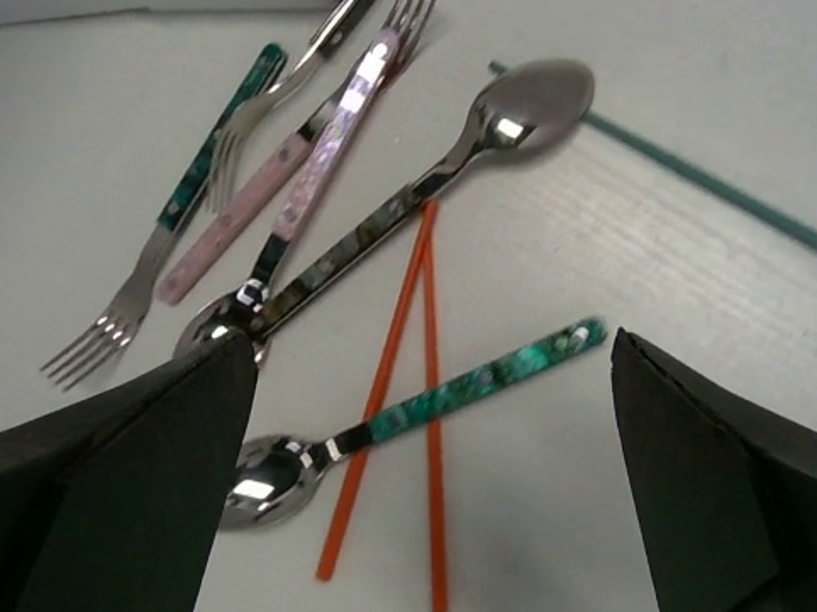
Looking down the gripper's axis, the fingertips are behind the teal chopstick by 11.5 centimeters.
Moving straight along its axis, the tool tip reaches the level of the teal handle at pixel (551, 350) after 7.6 centimeters.
The teal-handled spoon at pixel (280, 467) has a depth from the camera of 31.0 centimeters.
The left/right gap between the gripper fingers and the teal chopstick measures 13.8 centimeters to the right.
Compared with the fingertips, the teal-handled spoon at pixel (280, 467) sits off to the side by 7.8 centimeters to the left.
